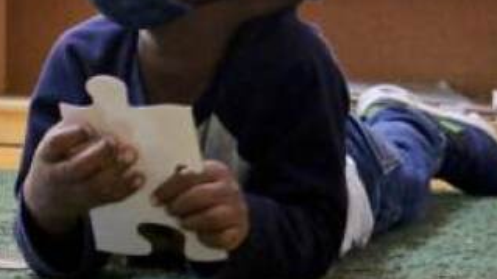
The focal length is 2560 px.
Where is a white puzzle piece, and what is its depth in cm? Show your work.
Pixel: (155, 164)
Opposite edges: (117, 78), (192, 261)
Apparent size = sqrt((192 - 117)^2 + (261 - 78)^2) = 198 px
Physical size ≈ 14.8 cm
Distance = focal length * physical size / apparent size = 2560 * 14.8 / 198 = 191.4 cm
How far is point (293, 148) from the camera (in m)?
2.046
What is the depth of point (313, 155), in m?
2.053
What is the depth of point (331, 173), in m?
2.064
